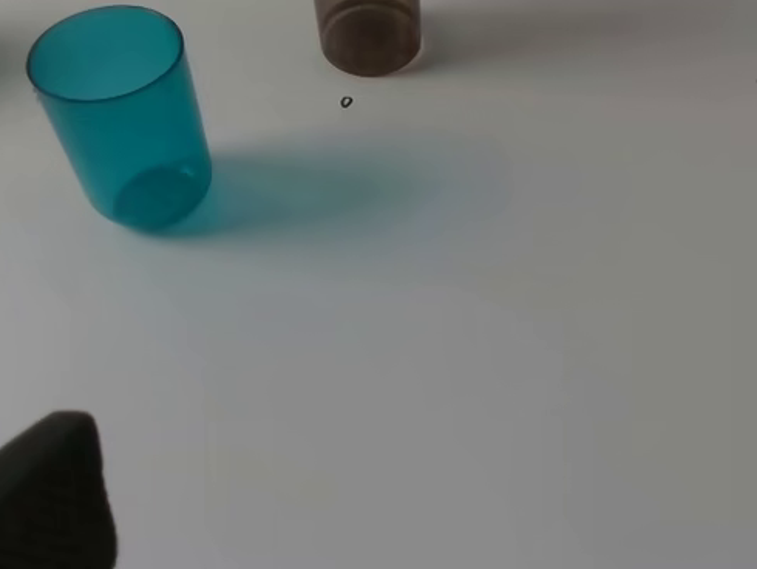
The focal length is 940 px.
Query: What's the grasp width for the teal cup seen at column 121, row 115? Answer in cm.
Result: About 6.4 cm
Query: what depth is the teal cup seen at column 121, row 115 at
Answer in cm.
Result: About 42.1 cm
